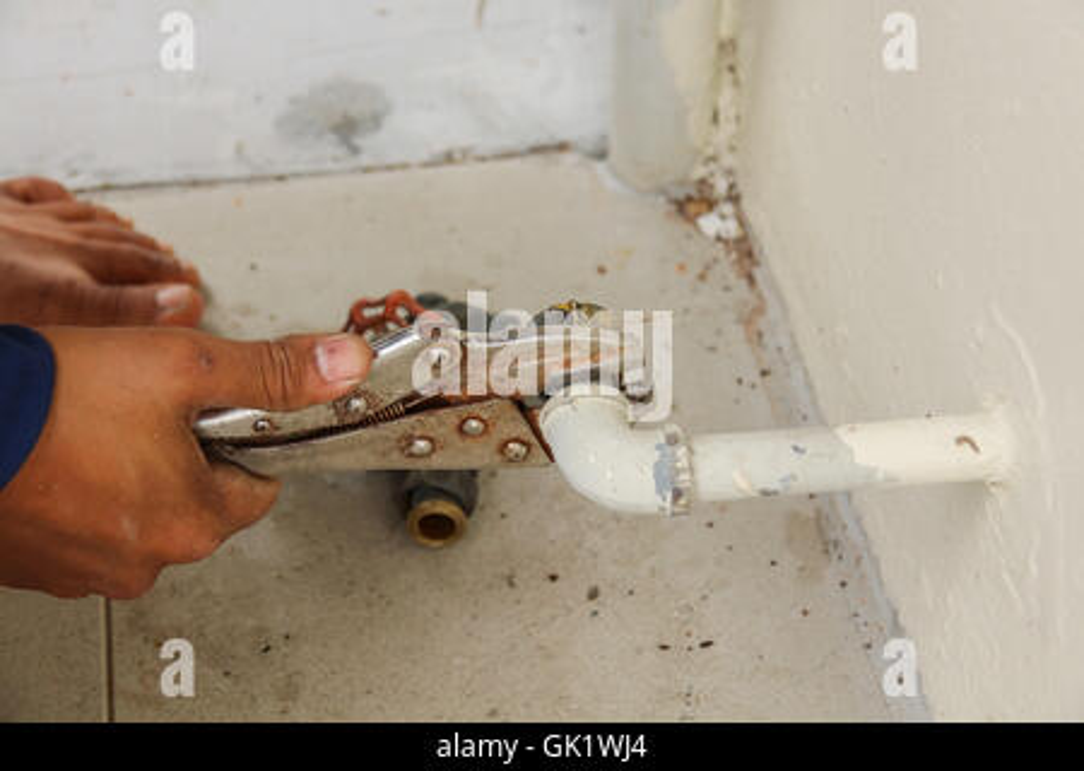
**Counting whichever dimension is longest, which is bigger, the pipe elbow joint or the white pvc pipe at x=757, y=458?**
The larger object between the pipe elbow joint and the white pvc pipe at x=757, y=458 turns out to be the white pvc pipe.

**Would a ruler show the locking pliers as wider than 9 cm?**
nope

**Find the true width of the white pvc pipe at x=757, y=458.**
The real-world width of the white pvc pipe at x=757, y=458 is close to 2.2 cm.

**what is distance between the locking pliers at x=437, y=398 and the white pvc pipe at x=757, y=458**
The 3D distance between the locking pliers at x=437, y=398 and the white pvc pipe at x=757, y=458 comes to 13.6 cm.

